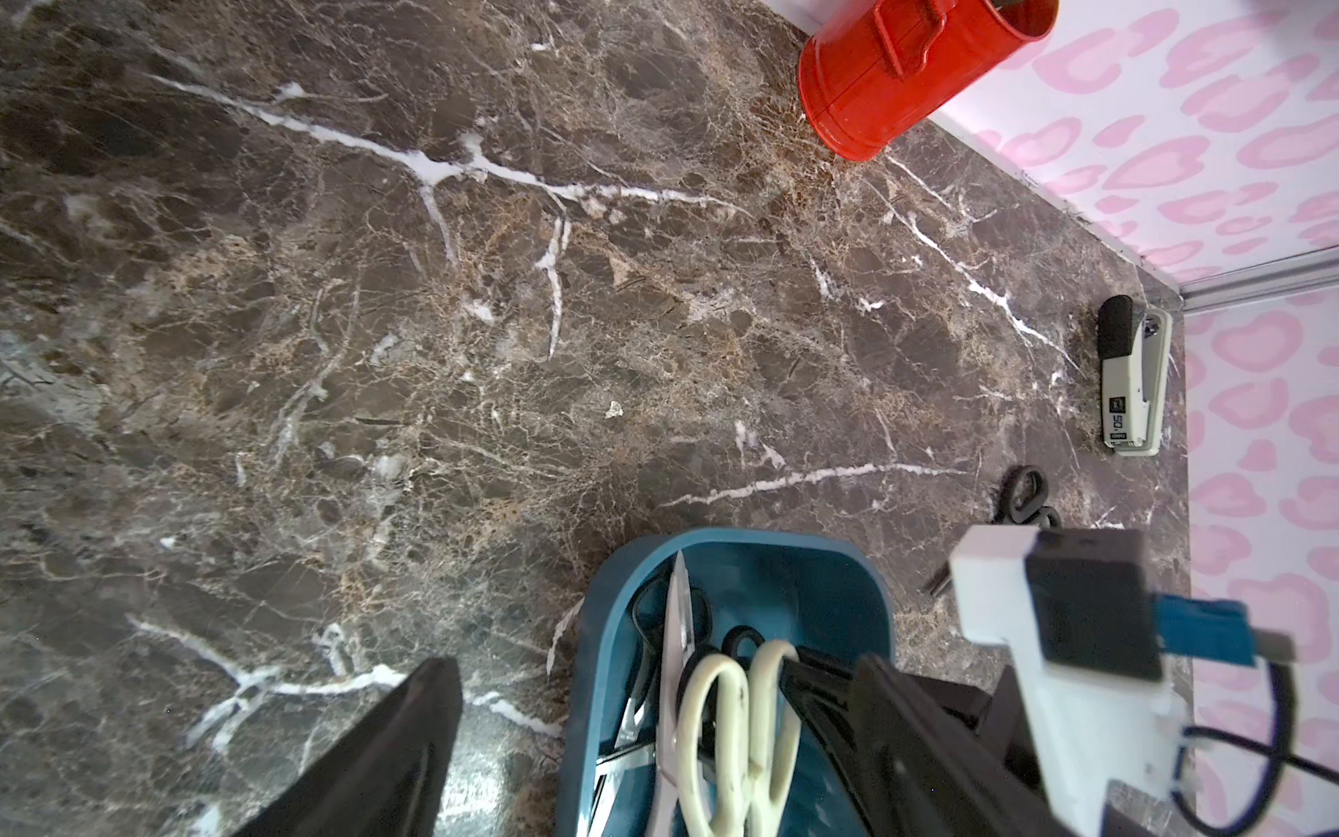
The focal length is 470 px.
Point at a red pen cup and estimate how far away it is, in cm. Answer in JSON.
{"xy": [906, 72], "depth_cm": 27.6}
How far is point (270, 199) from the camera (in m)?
0.20
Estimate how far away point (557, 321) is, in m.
0.25
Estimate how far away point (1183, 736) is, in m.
0.13
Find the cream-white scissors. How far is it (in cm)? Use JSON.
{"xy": [723, 723], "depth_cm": 21.7}
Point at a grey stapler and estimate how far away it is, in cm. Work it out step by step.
Pixel: (1130, 377)
Opposite edges: (1133, 300), (1133, 455)
Apparent size = 455 - 300 = 155 px
Physical size ≈ 14.6 cm
Distance from the camera = focal length * physical size / apparent size = 470 * 14.6 / 155 = 44.3 cm
